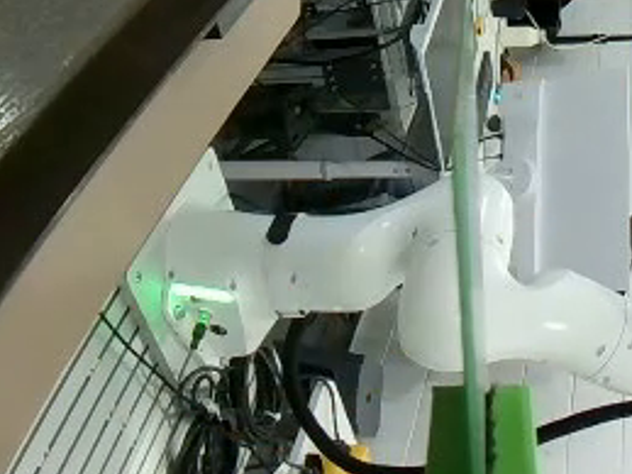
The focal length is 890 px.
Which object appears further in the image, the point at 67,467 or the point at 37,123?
the point at 67,467

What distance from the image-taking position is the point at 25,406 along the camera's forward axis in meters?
0.605

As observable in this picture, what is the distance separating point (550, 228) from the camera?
7.221 ft

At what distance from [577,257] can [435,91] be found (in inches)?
21.46

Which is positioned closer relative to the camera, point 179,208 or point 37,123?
point 37,123

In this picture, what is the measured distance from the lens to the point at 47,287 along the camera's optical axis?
24.85 inches

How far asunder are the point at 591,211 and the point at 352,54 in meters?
0.733

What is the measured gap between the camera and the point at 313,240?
0.983 meters

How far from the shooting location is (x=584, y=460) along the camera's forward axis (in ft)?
9.648

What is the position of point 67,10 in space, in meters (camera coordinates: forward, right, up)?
(0.361, -0.110, 0.094)

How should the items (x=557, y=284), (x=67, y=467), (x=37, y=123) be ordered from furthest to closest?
(x=557, y=284) → (x=67, y=467) → (x=37, y=123)

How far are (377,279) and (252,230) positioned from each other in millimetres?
154

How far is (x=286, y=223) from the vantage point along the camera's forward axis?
39.33 inches

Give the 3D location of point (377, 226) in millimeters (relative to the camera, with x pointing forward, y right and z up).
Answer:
(975, 67, 12)

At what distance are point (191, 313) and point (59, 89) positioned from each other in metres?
0.687

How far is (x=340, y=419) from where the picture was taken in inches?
56.98

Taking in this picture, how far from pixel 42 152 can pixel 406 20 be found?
1.723 metres

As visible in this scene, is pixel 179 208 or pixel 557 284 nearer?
pixel 557 284

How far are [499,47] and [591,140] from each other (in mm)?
658

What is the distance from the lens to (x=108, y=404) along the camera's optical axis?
93.0cm

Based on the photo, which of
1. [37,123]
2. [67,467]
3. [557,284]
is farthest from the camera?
[557,284]

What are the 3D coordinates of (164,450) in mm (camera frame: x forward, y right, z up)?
(1043, -189, -258)

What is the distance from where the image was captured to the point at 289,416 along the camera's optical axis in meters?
1.326
